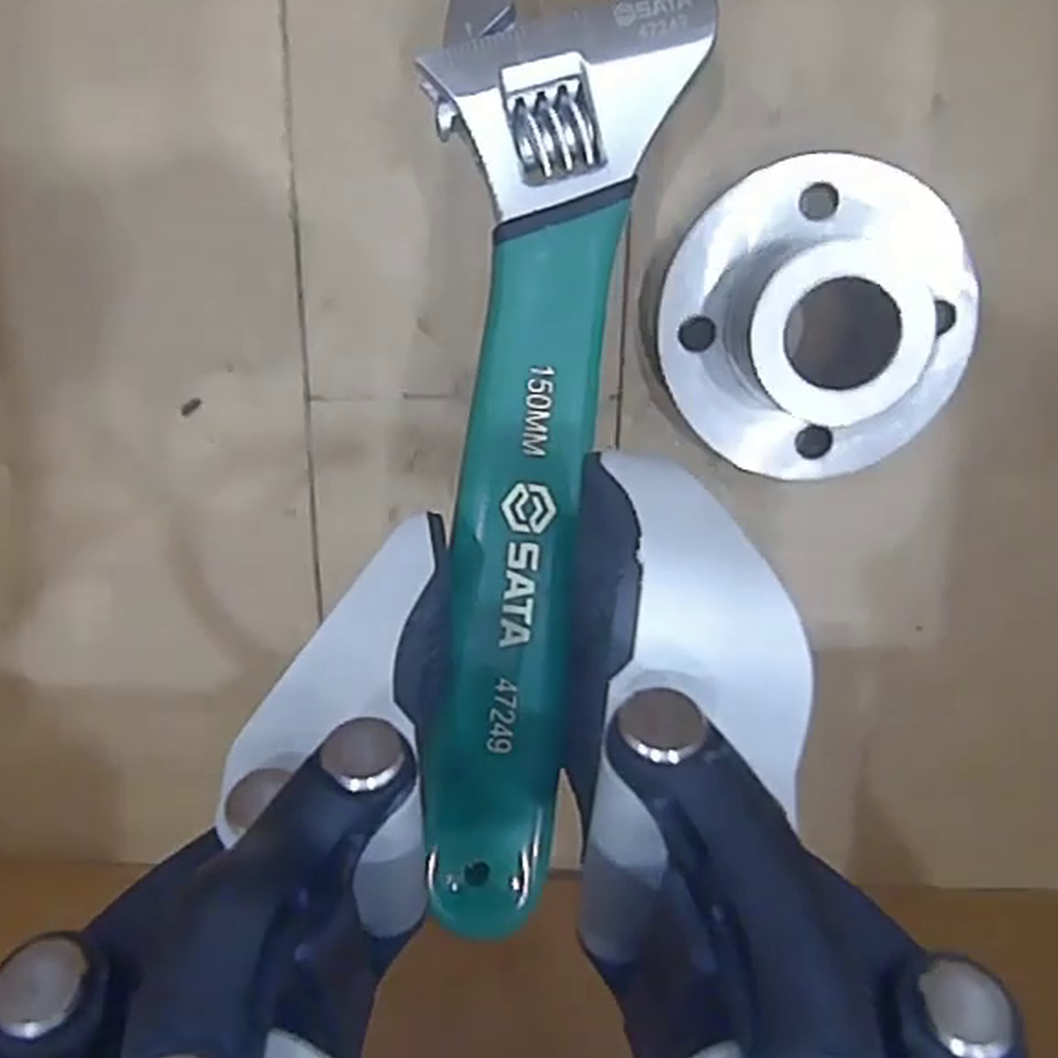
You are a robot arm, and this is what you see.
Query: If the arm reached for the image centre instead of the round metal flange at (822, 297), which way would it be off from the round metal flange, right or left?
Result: left
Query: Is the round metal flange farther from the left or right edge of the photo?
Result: left
